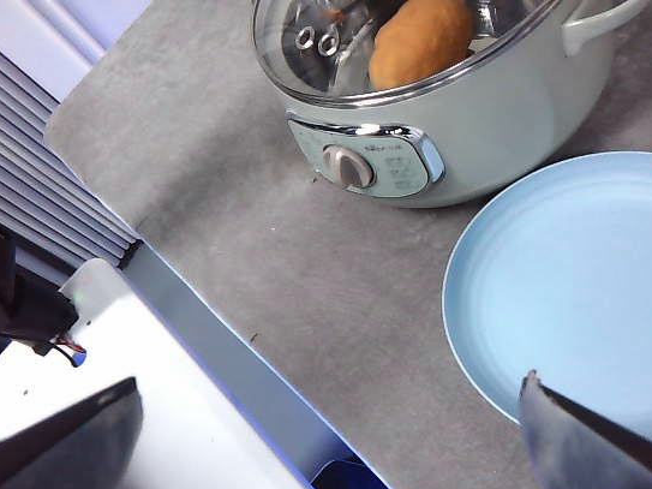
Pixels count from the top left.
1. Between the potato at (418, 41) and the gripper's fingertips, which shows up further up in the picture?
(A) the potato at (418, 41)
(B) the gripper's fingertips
A
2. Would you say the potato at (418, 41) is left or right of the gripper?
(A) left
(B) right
B
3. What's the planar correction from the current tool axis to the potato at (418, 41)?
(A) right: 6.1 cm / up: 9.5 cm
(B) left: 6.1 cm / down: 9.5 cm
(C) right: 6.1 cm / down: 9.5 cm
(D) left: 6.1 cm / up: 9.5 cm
A
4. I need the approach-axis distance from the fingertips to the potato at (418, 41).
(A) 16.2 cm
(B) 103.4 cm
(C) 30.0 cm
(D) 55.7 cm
C
